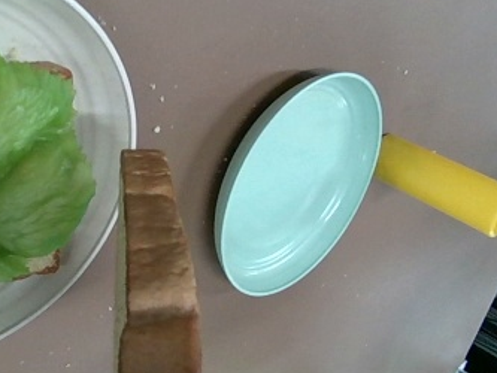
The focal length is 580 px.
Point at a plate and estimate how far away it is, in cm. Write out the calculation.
Pixel: (299, 175)
Edge pixels: (236, 286), (356, 75)
Span in the image = √((356 - 236)² + (286 - 75)²) = 243 px
True span ≈ 19.6 cm
Depth = focal length · true span / span in the image = 580 · 19.6 / 243 = 46.8 cm
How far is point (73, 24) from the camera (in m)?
0.27
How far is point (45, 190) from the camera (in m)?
0.27
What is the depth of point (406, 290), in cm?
87.4
